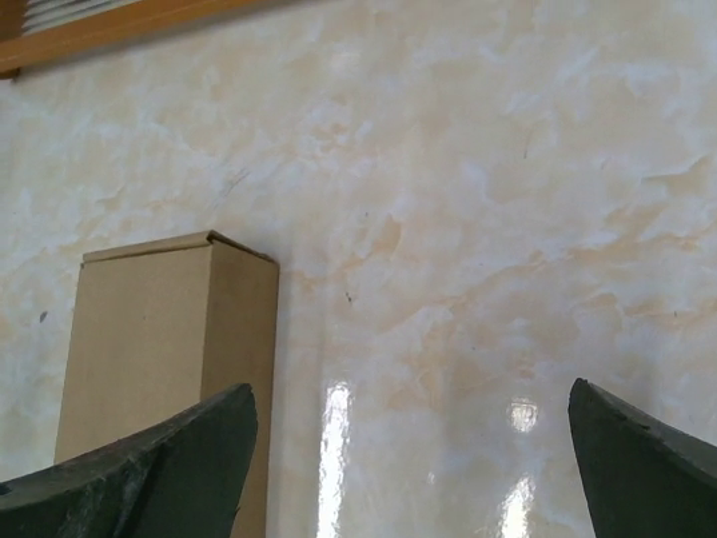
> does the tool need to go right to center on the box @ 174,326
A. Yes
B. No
B. No
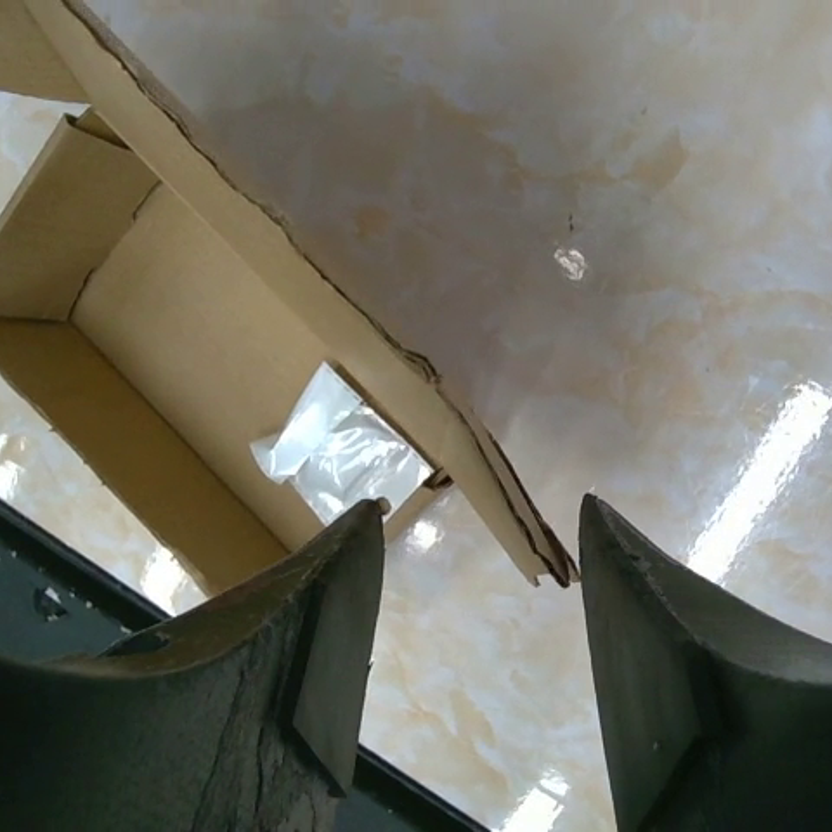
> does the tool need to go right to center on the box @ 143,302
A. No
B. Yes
A. No
